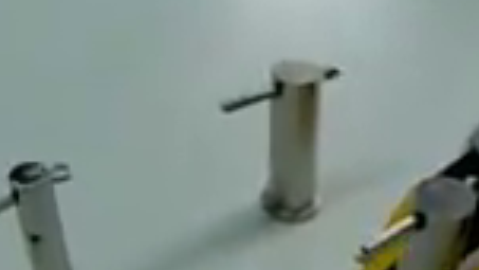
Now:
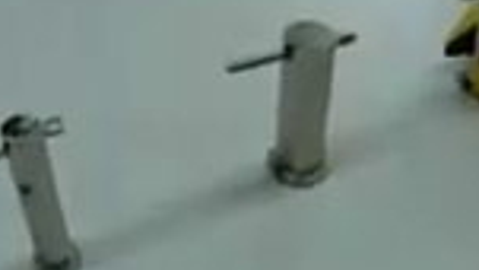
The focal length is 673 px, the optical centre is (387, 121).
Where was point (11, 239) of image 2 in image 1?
out of view
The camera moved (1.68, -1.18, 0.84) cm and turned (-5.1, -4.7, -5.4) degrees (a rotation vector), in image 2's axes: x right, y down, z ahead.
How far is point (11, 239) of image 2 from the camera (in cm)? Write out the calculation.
Match in image 1: out of view, so can't triangulate
Estimated depth: about 22.1 cm
